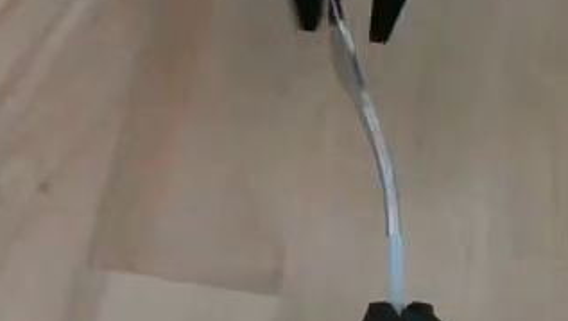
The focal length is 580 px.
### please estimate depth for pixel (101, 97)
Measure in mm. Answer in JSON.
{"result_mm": 153}

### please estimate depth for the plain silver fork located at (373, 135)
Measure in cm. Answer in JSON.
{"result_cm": 14}

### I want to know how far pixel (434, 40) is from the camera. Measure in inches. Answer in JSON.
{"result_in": 6}

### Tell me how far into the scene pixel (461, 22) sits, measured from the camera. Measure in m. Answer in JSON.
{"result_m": 0.15}

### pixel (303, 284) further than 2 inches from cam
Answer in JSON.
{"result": true}

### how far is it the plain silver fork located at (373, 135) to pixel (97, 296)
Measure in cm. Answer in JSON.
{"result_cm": 8}

